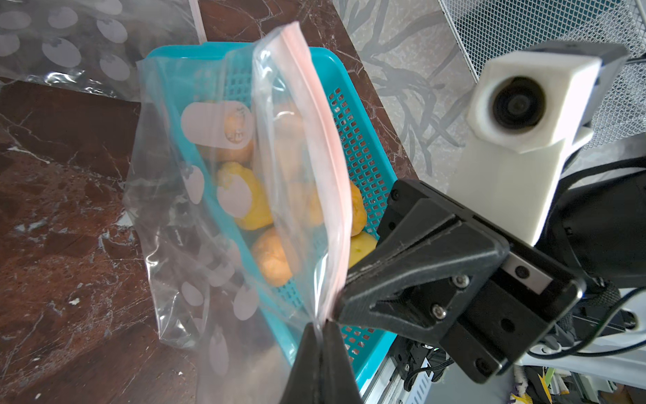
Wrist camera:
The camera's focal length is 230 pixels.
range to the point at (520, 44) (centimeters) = 37.9
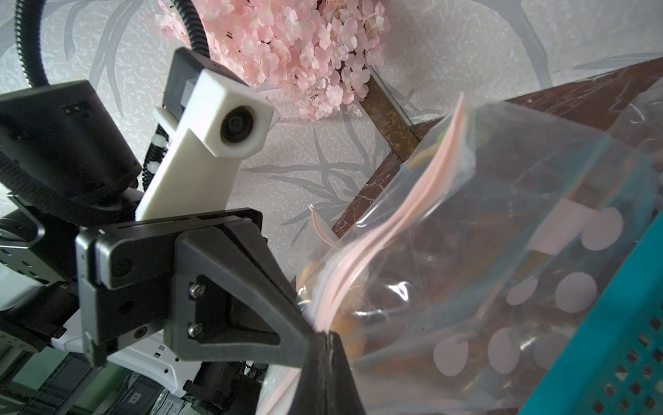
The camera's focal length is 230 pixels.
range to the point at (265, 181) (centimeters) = 70.7
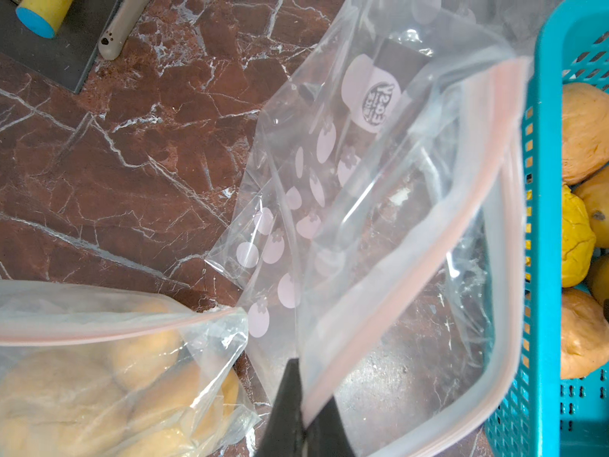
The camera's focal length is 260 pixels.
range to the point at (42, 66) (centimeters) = 27.0
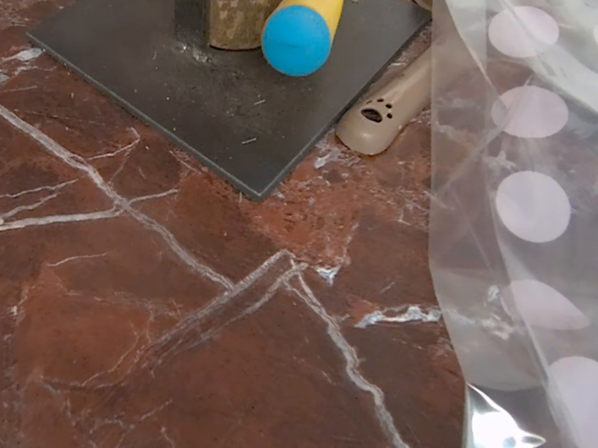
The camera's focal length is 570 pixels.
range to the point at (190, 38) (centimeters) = 25.0
